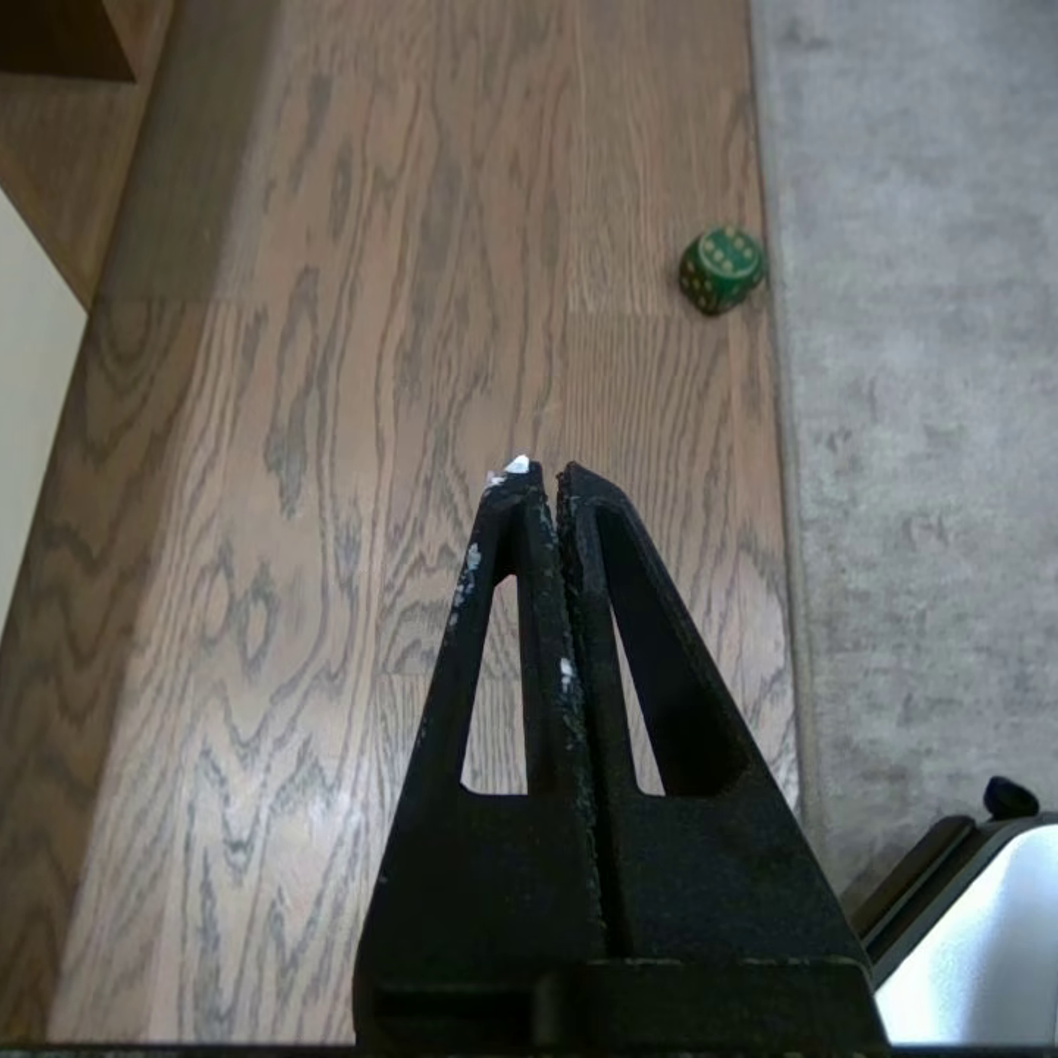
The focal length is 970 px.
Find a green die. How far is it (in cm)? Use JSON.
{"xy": [720, 271], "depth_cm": 73.4}
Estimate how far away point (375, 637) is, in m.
0.694
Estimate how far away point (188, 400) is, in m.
0.756
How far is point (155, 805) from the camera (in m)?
0.658
